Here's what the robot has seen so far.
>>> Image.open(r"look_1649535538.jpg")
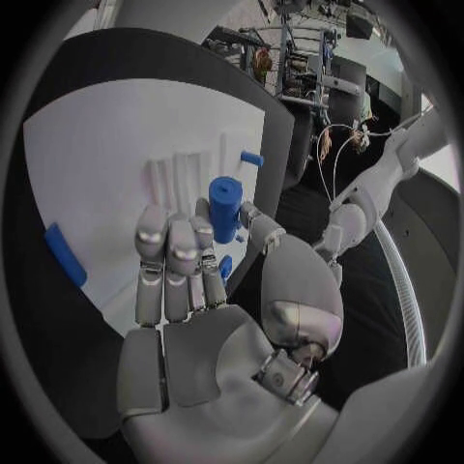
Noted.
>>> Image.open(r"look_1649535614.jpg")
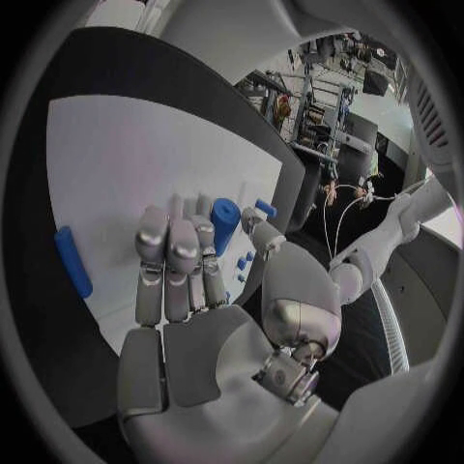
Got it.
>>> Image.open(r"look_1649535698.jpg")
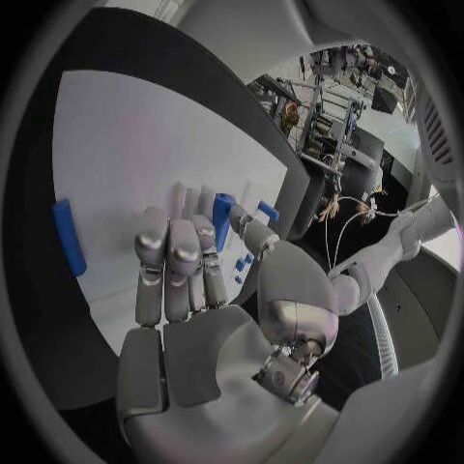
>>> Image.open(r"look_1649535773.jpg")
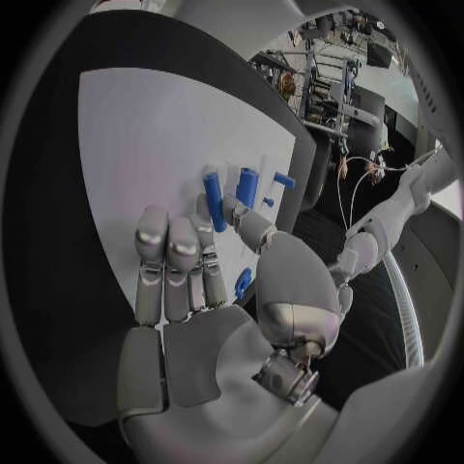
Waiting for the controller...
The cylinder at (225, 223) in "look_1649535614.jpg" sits 14.1 cm from the camera.
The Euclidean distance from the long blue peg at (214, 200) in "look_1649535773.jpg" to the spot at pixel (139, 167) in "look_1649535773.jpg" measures 7.3 cm.
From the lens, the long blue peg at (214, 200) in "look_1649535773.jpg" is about 12.9 cm away.
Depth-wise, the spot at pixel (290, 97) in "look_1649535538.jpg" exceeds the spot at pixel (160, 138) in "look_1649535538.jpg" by 69.1 cm.
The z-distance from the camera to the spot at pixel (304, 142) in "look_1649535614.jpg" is 103.3 cm.
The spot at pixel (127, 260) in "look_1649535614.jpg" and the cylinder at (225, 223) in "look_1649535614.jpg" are 10.6 cm apart.
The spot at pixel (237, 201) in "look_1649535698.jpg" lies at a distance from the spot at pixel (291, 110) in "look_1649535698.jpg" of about 152.0 cm.
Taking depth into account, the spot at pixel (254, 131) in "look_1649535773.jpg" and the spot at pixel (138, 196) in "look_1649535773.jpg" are 15.6 cm apart.
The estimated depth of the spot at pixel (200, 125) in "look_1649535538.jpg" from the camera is 13.6 cm.
